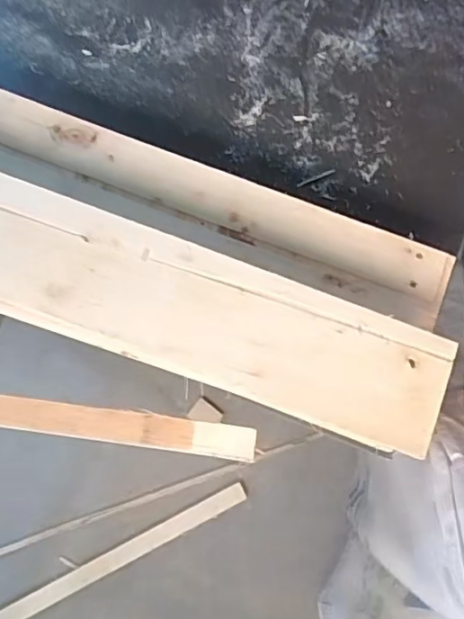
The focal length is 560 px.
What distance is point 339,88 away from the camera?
63.6 cm

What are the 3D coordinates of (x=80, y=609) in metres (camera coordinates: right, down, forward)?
(-0.309, 0.617, 1.243)

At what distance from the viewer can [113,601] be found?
1251 mm

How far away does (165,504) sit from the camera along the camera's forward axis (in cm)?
127.9

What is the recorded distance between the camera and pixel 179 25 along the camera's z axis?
0.663 metres

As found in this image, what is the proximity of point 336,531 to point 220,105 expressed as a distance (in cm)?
97.5

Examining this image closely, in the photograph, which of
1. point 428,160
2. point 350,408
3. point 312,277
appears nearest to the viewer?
point 350,408

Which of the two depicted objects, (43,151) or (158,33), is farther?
(158,33)

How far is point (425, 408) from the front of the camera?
41.1 centimetres

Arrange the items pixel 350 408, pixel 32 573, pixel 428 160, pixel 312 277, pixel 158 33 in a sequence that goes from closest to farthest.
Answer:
pixel 350 408 → pixel 312 277 → pixel 428 160 → pixel 158 33 → pixel 32 573

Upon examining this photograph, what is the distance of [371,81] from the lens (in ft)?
2.093

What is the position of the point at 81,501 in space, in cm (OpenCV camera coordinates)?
(-32.5, 41.6, 129.6)

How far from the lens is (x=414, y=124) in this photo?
2.035 feet

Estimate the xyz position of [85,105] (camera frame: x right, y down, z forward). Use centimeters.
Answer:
(-16.5, -23.4, 64.0)

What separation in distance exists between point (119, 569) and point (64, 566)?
0.116 metres

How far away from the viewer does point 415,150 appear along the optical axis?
60.9 cm

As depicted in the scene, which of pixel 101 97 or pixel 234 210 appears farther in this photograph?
pixel 101 97

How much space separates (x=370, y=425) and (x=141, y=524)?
985 mm

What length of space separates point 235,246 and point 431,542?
315mm

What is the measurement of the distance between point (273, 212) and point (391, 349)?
0.561ft

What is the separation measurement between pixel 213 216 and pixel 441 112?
1.027 ft

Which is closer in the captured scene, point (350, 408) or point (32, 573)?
point (350, 408)

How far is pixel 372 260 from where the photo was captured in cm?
50.0
